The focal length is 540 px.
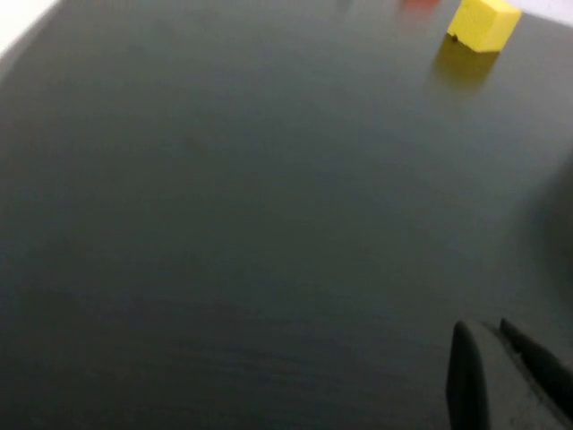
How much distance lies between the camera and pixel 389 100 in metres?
0.319

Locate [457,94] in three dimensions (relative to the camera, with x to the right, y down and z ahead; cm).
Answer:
(11.3, -8.6, 35.6)

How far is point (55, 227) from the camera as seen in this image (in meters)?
0.174

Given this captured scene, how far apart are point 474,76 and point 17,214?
1.076 ft

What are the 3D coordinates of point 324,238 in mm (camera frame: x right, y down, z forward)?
(16, 4, 209)

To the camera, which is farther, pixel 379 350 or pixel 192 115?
pixel 192 115

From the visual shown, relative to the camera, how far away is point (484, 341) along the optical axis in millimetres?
99

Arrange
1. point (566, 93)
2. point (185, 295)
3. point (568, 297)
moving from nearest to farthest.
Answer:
point (185, 295) → point (568, 297) → point (566, 93)

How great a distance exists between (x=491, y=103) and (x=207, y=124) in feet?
0.702

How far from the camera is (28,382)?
0.445 feet

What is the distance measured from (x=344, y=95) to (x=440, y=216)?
0.100m

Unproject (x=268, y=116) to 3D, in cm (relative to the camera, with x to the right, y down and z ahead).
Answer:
(-0.7, -5.4, 26.4)

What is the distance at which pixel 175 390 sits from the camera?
0.146 meters

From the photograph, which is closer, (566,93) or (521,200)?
(521,200)

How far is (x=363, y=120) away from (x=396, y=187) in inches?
2.23

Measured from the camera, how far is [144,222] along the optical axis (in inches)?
7.37

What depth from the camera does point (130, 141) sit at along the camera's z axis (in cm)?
21.7

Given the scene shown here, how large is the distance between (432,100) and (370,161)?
103mm

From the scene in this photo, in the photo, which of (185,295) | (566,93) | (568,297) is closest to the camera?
(185,295)

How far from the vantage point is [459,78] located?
14.98 inches

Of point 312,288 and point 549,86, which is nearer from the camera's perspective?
point 312,288

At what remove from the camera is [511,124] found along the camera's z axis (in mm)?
346

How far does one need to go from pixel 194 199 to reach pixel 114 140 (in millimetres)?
43
